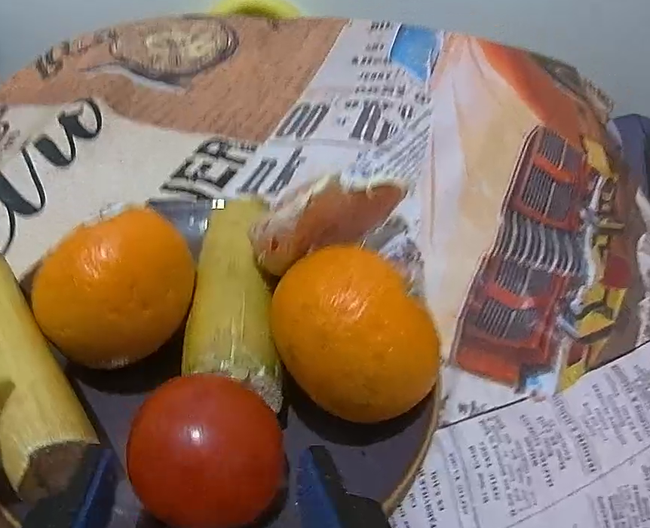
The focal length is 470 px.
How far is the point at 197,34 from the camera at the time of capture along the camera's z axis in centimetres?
46.0

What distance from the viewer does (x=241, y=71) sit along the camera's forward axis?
0.41m

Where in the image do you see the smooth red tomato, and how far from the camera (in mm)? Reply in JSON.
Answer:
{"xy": [206, 453], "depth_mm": 112}

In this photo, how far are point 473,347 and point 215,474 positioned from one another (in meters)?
0.13

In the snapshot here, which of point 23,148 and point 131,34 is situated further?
point 131,34

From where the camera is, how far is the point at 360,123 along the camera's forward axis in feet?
1.11

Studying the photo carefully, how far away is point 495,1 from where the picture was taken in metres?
1.03

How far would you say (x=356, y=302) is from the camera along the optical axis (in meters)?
0.14

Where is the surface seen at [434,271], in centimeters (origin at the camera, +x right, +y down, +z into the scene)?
(5.5, 0.2, 23.0)

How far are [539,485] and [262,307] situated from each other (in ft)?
0.42

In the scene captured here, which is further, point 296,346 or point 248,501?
point 296,346

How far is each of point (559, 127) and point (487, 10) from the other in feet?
3.04

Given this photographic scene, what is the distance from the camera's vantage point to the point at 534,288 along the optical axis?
227 mm

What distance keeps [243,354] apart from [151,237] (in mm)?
54

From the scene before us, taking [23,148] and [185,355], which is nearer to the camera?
[185,355]

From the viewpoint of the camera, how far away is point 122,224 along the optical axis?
15.5cm

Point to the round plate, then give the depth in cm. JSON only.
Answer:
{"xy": [406, 450], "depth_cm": 15.1}

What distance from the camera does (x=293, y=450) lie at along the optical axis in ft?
0.52

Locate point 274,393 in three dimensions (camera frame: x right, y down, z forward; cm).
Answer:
(-1.6, 4.3, 15.1)
